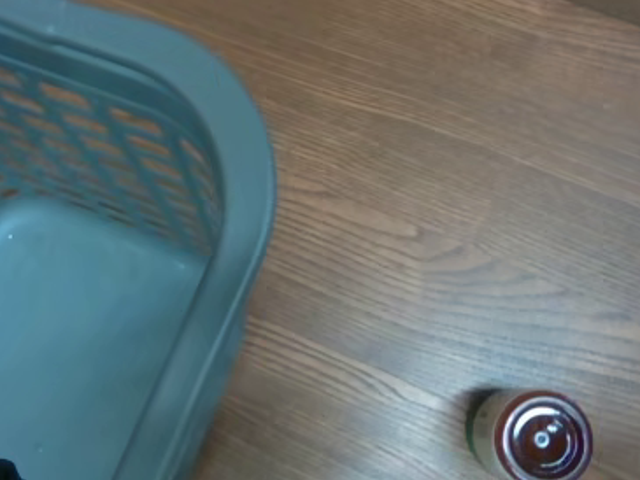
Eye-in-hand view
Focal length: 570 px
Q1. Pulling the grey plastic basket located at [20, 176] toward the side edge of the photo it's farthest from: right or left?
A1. right

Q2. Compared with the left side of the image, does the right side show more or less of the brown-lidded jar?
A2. more

